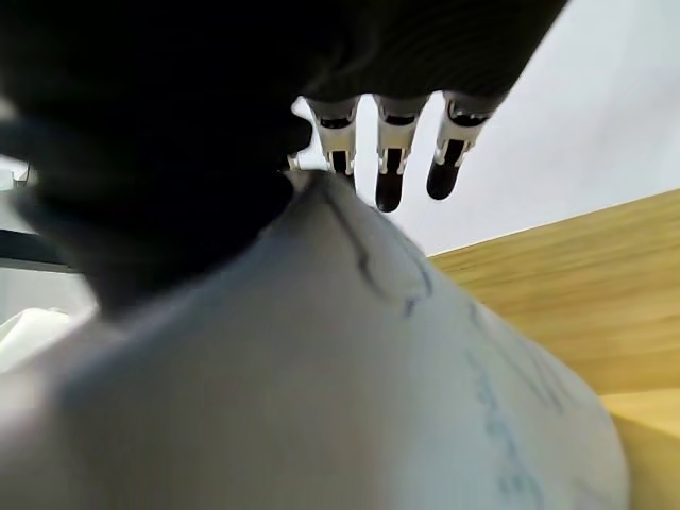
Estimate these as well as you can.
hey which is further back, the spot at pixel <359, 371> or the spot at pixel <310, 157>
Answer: spot at pixel <310, 157>
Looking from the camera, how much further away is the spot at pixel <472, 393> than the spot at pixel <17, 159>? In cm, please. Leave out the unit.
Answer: 2.2
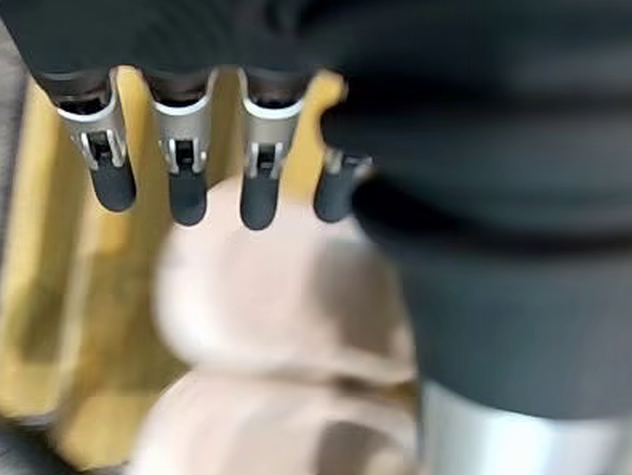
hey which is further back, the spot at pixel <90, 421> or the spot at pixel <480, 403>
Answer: spot at pixel <90, 421>
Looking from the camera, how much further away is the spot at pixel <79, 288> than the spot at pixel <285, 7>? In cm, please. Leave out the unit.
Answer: 31.0
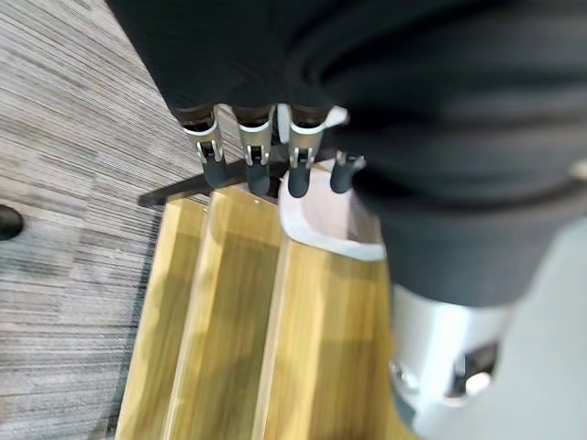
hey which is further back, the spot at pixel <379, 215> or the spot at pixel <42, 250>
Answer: spot at pixel <42, 250>
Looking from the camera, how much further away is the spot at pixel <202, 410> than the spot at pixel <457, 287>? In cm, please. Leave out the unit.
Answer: 35.7
